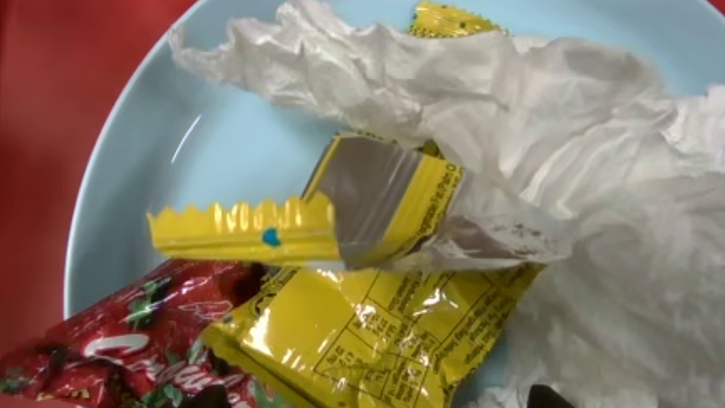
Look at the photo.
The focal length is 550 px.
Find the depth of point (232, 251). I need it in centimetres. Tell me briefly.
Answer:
From the lens, point (232, 251) is about 9.8 centimeters away.
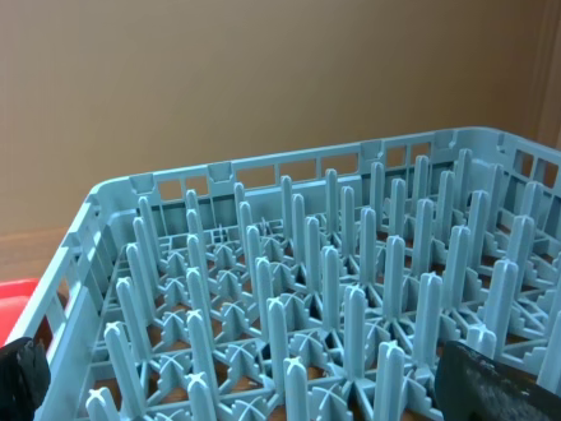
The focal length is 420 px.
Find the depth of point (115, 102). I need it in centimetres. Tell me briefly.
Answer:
From the lens, point (115, 102) is about 53.5 centimeters away.
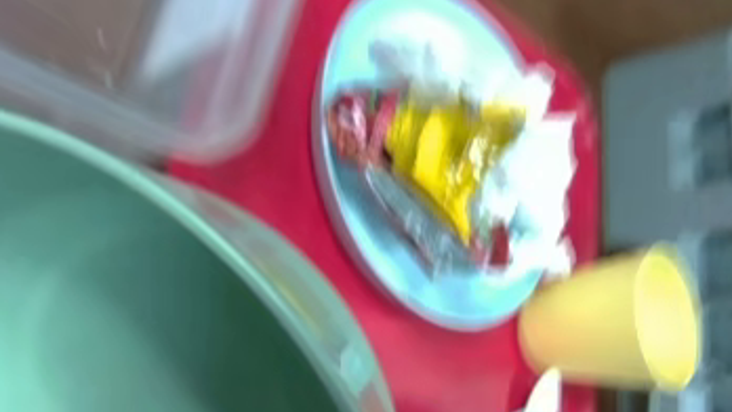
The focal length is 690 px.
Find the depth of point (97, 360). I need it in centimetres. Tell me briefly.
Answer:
From the lens, point (97, 360) is about 13.1 centimeters away.
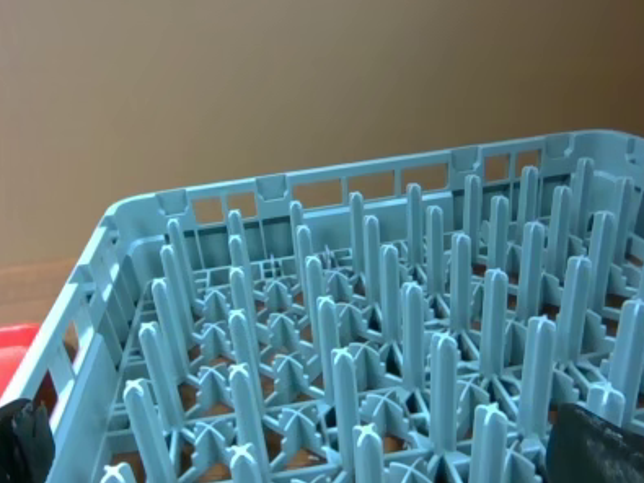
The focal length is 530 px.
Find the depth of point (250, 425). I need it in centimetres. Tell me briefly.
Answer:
From the lens, point (250, 425) is about 29.8 centimeters away.
